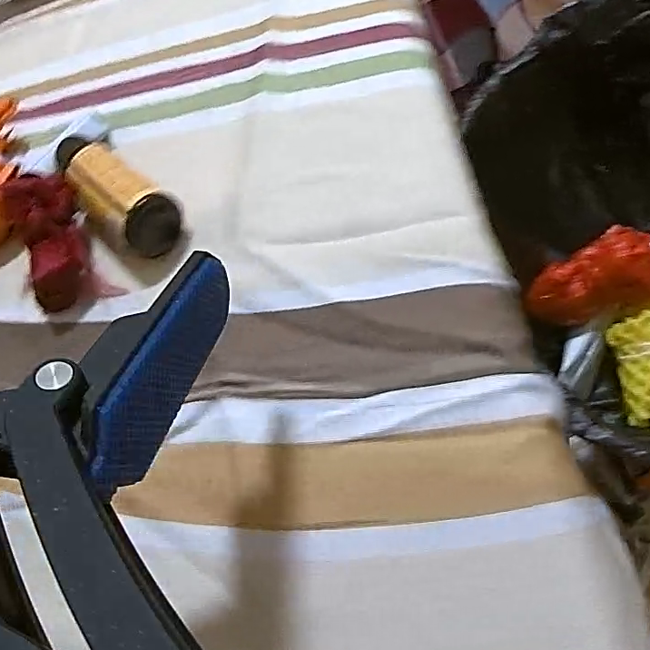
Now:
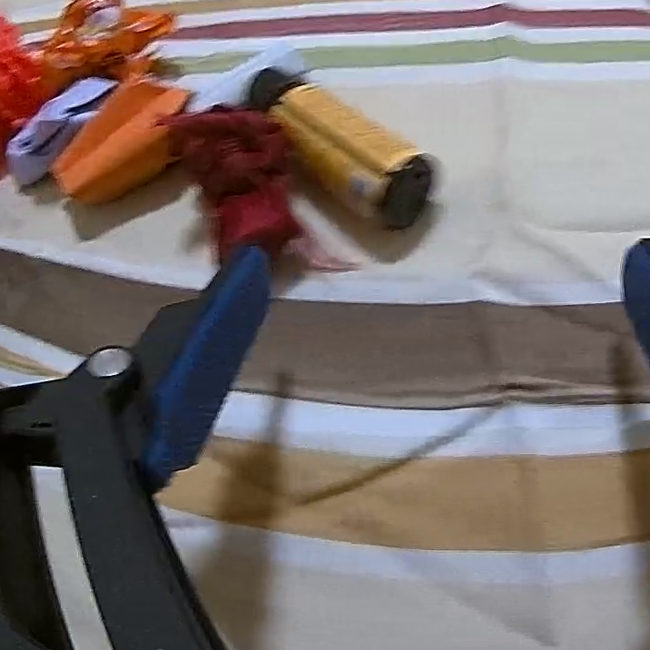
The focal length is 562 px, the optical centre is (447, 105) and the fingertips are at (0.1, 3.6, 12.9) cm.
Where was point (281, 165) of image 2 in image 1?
[72, 215]
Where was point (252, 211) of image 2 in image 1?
[48, 256]
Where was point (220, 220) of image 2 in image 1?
[33, 264]
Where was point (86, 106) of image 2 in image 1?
out of view
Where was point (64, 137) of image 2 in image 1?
out of view
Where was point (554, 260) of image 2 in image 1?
[265, 272]
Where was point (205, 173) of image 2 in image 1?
[22, 229]
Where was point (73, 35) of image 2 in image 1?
out of view
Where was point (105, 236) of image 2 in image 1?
out of view
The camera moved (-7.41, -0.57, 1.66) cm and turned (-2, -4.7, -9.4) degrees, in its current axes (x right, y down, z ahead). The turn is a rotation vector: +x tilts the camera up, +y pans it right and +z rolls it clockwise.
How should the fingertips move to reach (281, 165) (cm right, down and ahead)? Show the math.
Same point in image 1: (72, 215)
Lens distortion: too large to triangulate
Estimated depth ≈ 15.4 cm
Right of the camera ≈ -4.7 cm
Down from the camera ≈ 1.7 cm
From the fingertips = (right, down, depth) − fingertips = (-4.7, 1.7, 15.4) − (0.1, 3.6, 12.9) = (-4.8, -1.9, 2.5) cm
Between the fingers? no
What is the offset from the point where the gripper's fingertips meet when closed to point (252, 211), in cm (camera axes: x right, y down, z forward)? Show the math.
Same point in image 1: (48, 256)
Lens distortion: too large to triangulate
Estimated depth ≈ 14.0 cm
Right of the camera ≈ -5.1 cm
Down from the camera ≈ 2.8 cm
From the fingertips = (right, down, depth) − fingertips = (-5.1, 2.8, 14.0) − (0.1, 3.6, 12.9) = (-5.2, -0.8, 1.1) cm
Between the fingers? no
